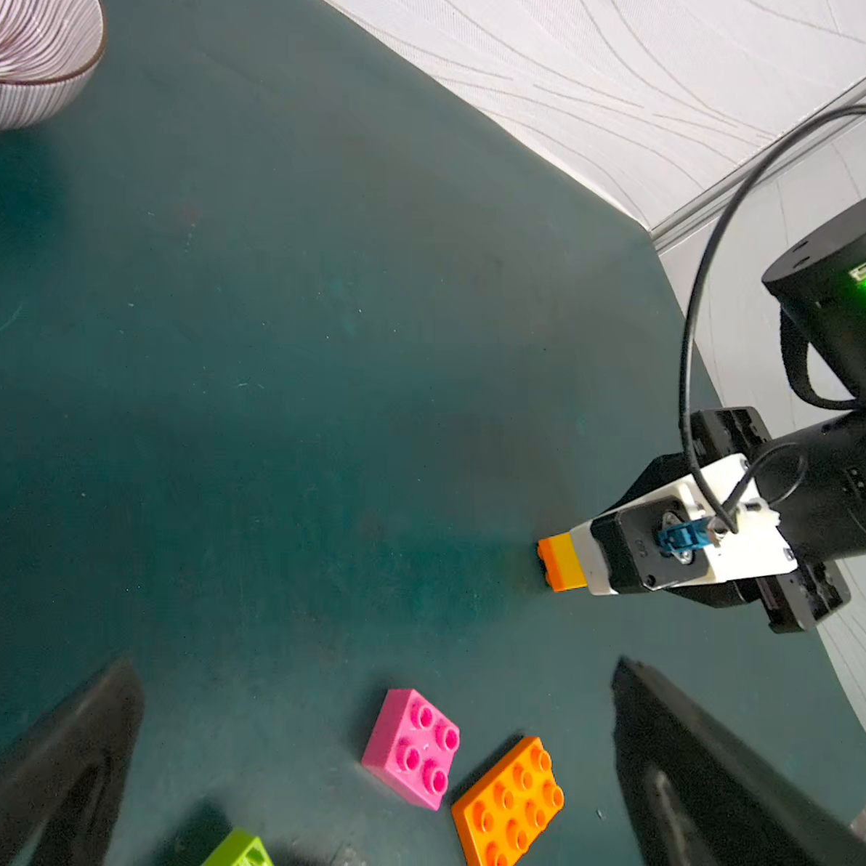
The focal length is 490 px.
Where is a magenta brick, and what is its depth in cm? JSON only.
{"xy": [415, 740], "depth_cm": 20.6}
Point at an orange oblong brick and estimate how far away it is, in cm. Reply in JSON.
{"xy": [512, 803], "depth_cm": 22.8}
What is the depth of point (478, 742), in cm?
24.2
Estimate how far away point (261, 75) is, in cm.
34.3
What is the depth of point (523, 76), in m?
0.532
